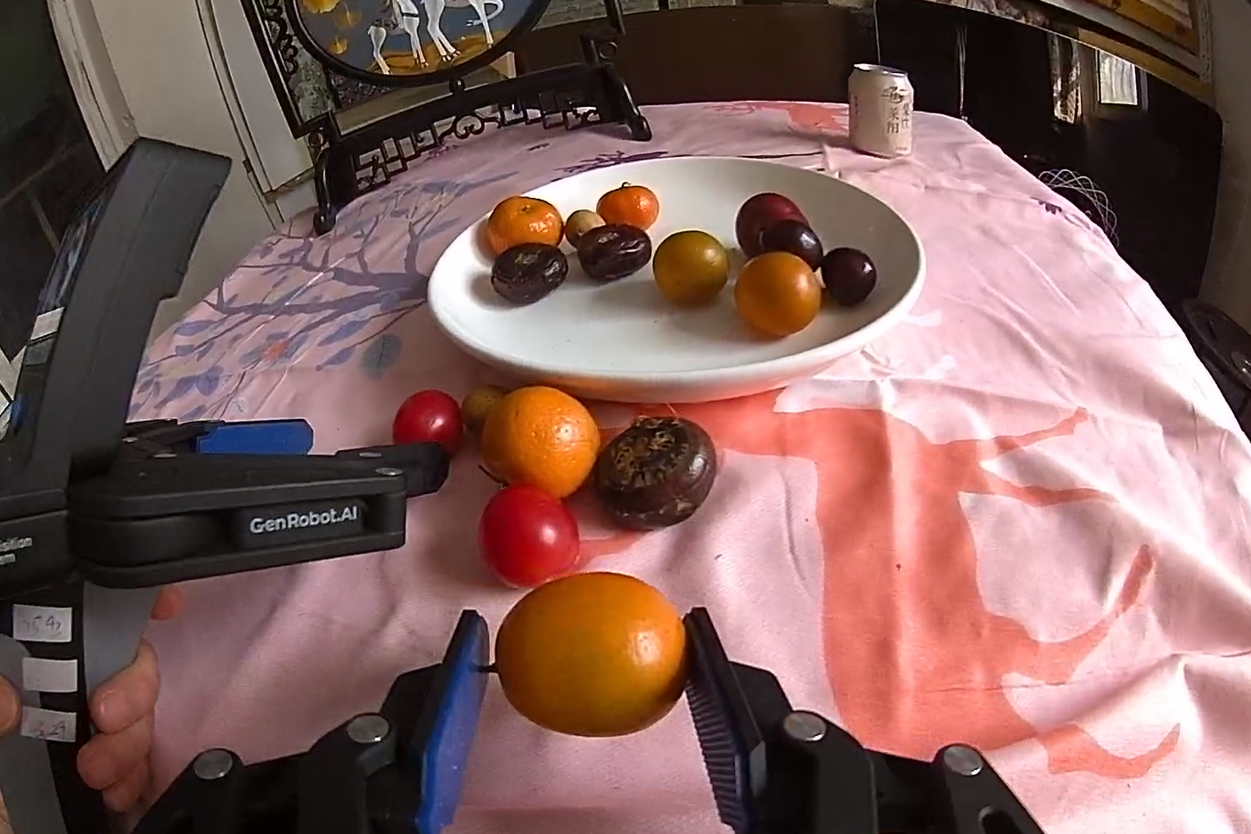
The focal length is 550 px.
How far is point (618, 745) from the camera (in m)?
0.14
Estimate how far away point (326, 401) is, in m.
0.27
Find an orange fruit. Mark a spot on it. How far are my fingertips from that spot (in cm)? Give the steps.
Where the fingertips would meet: at (592, 637), depth ≈ 12.9 cm
Orange fruit: at (593, 655), depth ≈ 10.1 cm
Forward = object depth - fingertip depth = 10.1 - 12.9 = -2.8 cm
Right of the fingertips ≈ 0.0 cm
Down from the fingertips ≈ -0.4 cm
Distance = sqrt(forward^2 + right^2 + down^2) = sqrt((-2.8)^2 + 0.0^2 + (-0.4)^2) = 2.8 cm
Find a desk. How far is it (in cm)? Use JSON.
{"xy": [999, 617], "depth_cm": 12.9}
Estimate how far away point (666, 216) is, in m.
0.32
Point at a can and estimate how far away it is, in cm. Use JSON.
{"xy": [880, 112], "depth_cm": 36.3}
